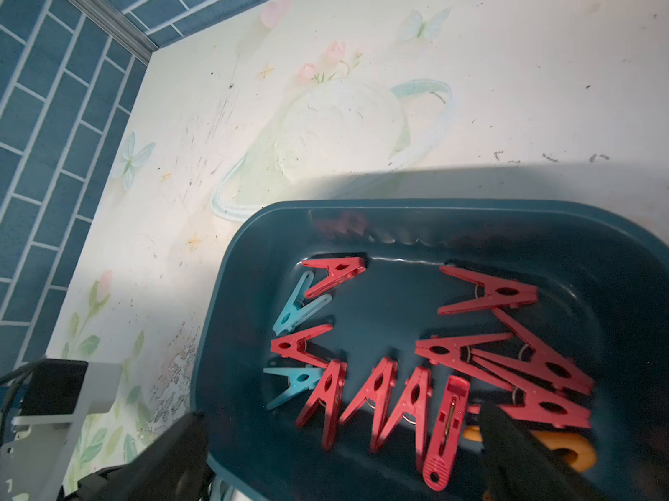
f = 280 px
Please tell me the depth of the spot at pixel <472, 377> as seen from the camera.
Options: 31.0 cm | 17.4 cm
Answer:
17.4 cm
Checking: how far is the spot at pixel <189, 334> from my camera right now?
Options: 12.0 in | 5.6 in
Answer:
12.0 in
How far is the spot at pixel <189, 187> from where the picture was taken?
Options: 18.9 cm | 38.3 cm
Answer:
38.3 cm
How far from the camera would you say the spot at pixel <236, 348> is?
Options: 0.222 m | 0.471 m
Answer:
0.222 m
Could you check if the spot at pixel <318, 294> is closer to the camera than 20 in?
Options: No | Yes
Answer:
Yes
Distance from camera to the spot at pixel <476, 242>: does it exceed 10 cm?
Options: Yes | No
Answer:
Yes
